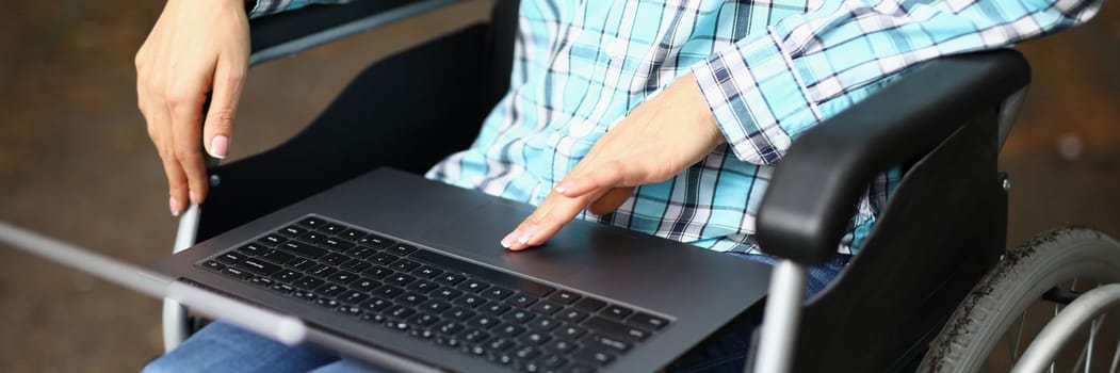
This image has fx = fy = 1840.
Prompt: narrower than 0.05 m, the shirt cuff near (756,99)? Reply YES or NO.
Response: NO.

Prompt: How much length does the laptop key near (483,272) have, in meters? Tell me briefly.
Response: around 0.10 m

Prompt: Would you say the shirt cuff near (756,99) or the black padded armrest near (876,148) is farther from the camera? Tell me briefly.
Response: That's the shirt cuff.

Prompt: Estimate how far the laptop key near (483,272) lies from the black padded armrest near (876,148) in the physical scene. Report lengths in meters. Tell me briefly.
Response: 0.33 m

